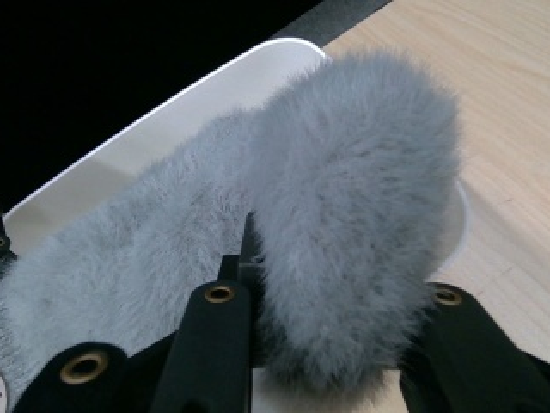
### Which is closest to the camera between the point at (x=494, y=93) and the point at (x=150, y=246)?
The point at (x=150, y=246)

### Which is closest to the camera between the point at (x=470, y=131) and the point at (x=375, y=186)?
The point at (x=375, y=186)

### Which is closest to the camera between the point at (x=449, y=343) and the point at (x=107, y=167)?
The point at (x=449, y=343)

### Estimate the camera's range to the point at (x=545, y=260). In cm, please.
25.0 cm

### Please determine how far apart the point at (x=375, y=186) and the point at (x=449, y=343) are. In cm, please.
3.2 cm

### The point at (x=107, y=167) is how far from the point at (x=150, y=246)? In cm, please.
15.1 cm

